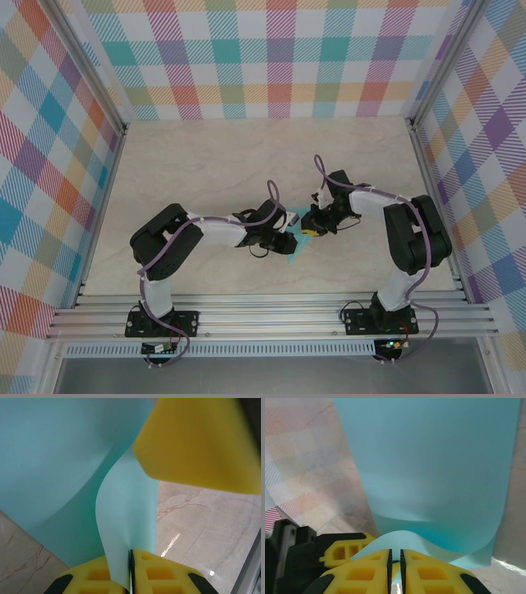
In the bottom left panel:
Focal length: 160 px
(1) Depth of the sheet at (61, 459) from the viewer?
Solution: about 7.4 centimeters
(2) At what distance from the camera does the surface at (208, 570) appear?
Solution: about 14.6 centimeters
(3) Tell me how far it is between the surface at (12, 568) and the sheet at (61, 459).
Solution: about 5.0 centimeters
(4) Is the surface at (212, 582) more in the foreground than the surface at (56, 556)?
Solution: no
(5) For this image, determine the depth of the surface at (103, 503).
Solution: about 8.6 centimeters
